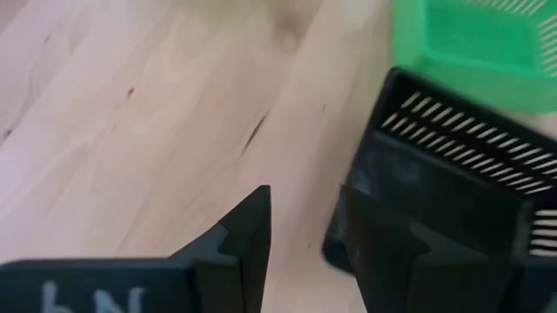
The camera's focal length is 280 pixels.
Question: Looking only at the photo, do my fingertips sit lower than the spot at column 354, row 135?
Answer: yes

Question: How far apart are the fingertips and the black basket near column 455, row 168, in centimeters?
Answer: approximately 15.4 cm

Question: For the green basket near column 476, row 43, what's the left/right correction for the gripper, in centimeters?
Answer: 16.1 cm to the right

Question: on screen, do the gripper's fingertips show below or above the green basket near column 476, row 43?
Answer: below

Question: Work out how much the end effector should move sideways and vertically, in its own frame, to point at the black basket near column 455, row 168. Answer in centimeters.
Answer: 12.0 cm to the right and 2.5 cm down

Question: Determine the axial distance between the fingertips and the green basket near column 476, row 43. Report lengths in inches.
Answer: approximately 6.5 in

